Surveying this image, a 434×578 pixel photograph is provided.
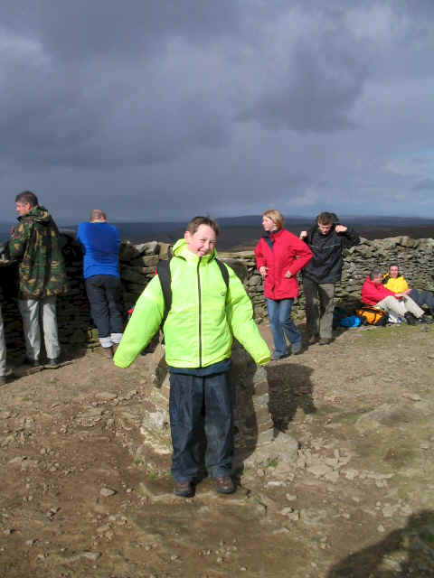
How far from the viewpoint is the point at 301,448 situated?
450 centimetres

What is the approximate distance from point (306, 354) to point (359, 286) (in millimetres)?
5905

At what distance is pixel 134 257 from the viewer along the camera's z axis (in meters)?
8.51

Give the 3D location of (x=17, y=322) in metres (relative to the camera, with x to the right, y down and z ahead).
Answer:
(-3.29, 0.56, 7.46)

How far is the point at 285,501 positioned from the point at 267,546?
0.60m

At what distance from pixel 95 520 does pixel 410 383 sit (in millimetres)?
4450

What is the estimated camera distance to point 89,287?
7.23 meters

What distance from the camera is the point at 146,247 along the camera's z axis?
8.49 m

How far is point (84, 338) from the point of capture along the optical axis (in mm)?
8055

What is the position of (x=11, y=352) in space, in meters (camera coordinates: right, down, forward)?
(-3.36, 1.04, 7.39)

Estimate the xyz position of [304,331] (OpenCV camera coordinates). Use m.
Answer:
(1.83, 0.90, 9.47)

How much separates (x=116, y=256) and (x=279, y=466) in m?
4.50

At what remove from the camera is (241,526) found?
132 inches

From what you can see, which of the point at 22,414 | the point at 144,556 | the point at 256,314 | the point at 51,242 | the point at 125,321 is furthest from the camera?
the point at 256,314

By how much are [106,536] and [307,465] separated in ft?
6.22

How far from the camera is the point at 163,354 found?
4.46 m

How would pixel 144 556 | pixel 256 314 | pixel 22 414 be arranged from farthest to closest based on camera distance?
pixel 256 314 → pixel 22 414 → pixel 144 556

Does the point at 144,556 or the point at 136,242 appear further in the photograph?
the point at 136,242

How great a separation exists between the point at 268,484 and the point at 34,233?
475 centimetres

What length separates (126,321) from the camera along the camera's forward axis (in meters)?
8.38

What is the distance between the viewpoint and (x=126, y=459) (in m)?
4.48

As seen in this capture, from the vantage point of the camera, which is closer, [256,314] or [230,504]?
[230,504]
